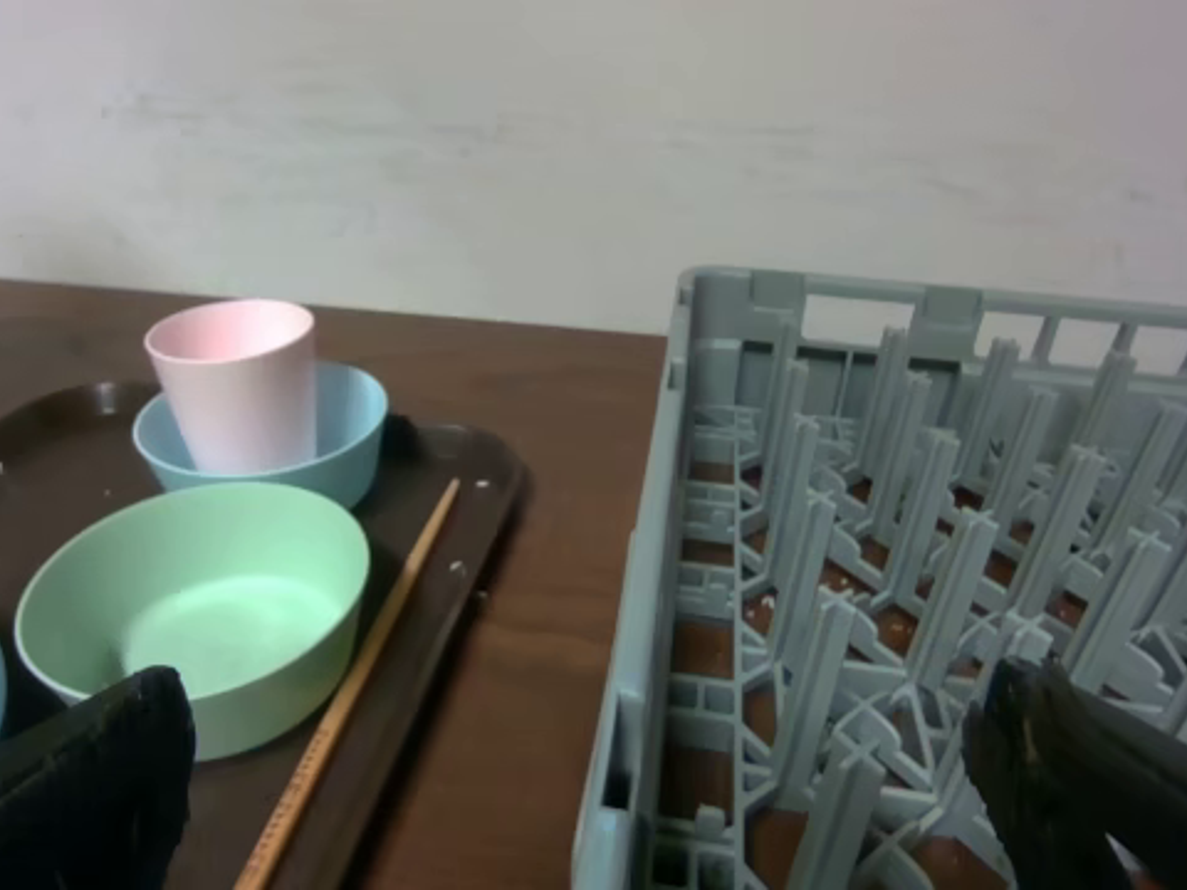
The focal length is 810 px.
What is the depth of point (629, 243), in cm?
58.1
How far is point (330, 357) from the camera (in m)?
0.564
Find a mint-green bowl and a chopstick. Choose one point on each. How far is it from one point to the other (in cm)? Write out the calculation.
Mint-green bowl: at (206, 584), depth: about 33.9 cm
Chopstick: at (315, 757), depth: about 27.3 cm
Gap across the image: about 8.2 cm
Depth gap = 33.9 - 27.3 = 6.6 cm
Straight-line distance = sqrt(gap across the image^2 + depth gap^2) = sqrt(8.2^2 + 6.6^2) = 10.5 cm
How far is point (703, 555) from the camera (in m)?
0.373
